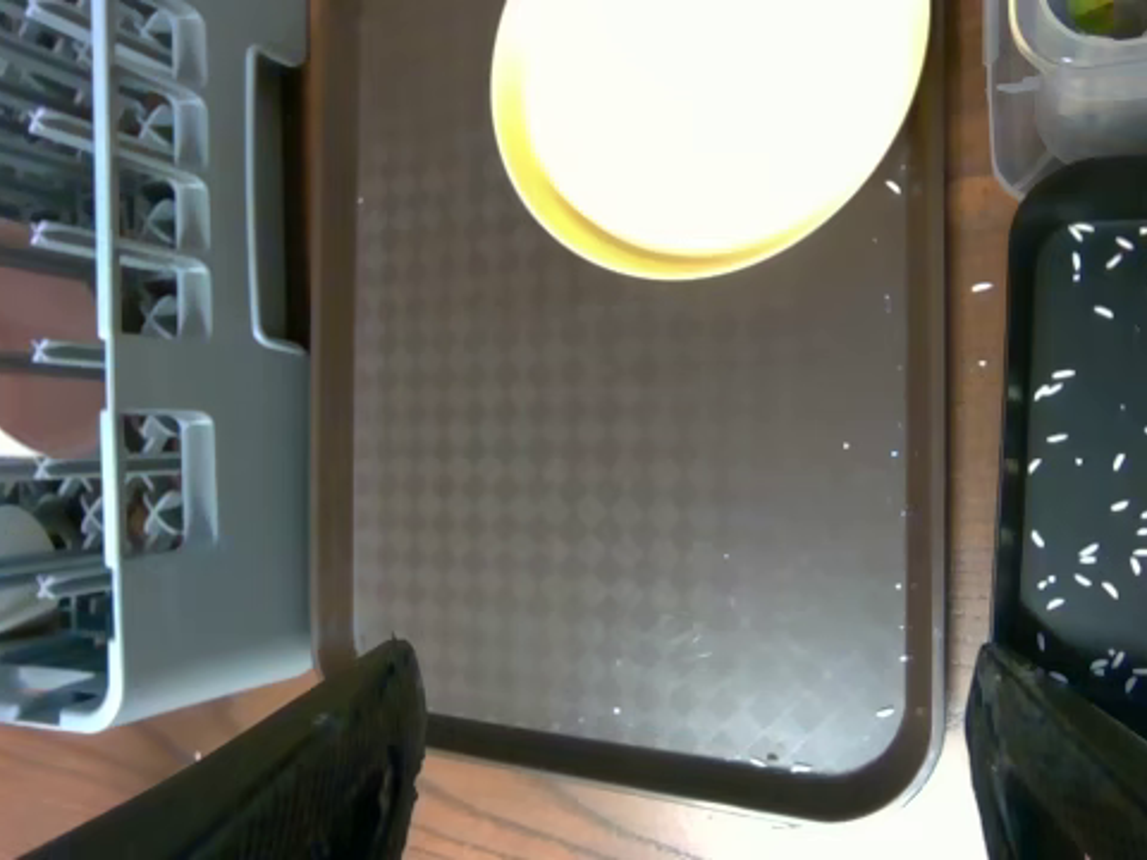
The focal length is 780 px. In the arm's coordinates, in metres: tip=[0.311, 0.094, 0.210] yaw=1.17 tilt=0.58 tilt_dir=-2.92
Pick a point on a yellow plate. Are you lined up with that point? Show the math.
Yellow plate: pixel (653, 263)
Where the gripper would land: (894, 537)
Error right in the image ≈ -0.095 m
Error up in the image ≈ 0.112 m
Image right, in the arm's axes = (cos(yaw), sin(yaw)) = (cos(1.17), sin(1.17)) = (0.390, 0.921)
Image up, in the arm's axes = (-sin(yaw), cos(yaw)) = (-0.921, 0.390)
Move = error right · image right + error up · image up = -0.095 · (0.390, 0.921) + 0.112 · (-0.921, 0.390) = (-0.140, -0.044) m
Target = tip + move = (0.311, 0.094) + (-0.140, -0.044) = (0.171, 0.050) m
Length of the move = √((-0.140)² + (-0.044)²) = 0.147 m
Lined up (within 0.02 m)? 0.147 ≥ 0.02, so no
